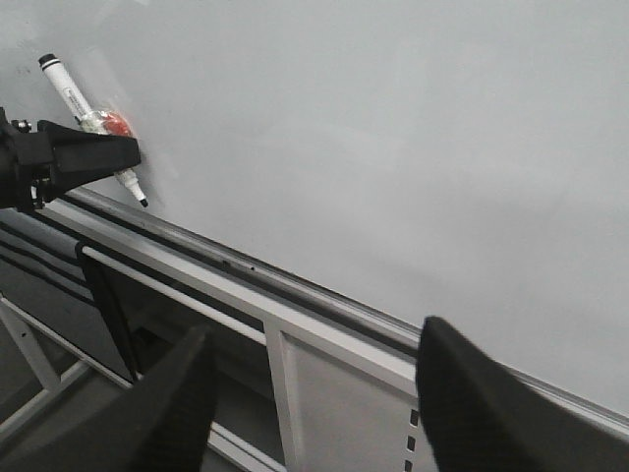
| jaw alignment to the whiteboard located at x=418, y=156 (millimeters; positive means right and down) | 56, -14 |
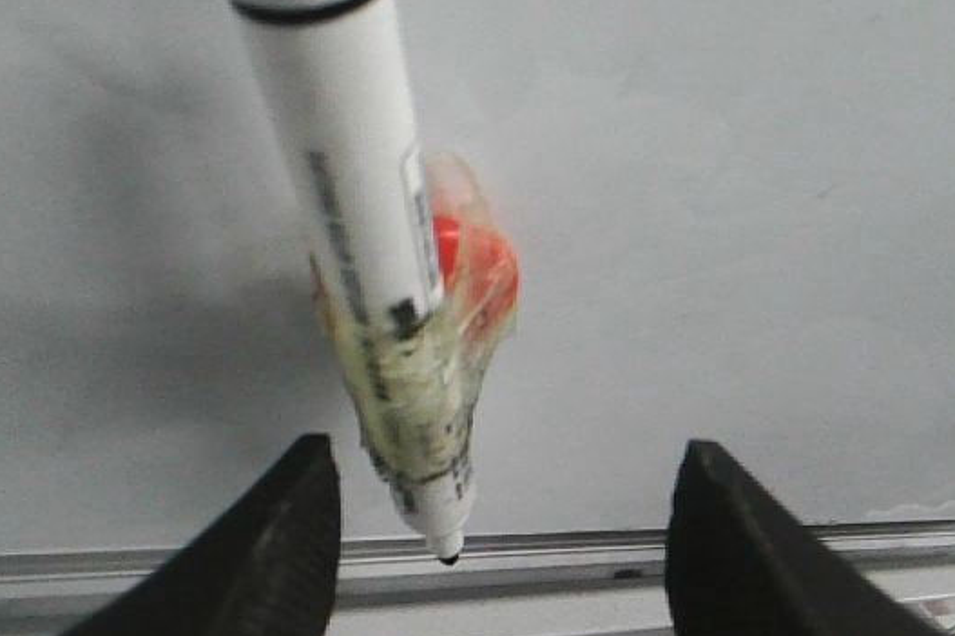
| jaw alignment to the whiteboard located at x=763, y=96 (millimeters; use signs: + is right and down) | 39, -45 |
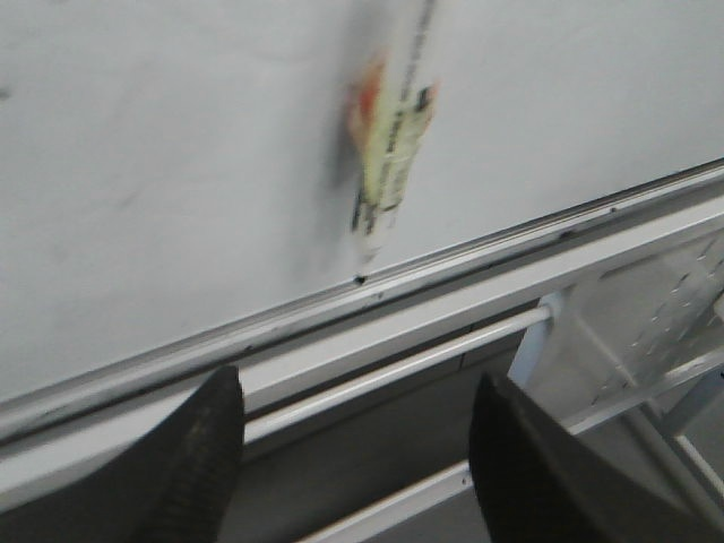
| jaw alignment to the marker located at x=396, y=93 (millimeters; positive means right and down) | 11, -58 |
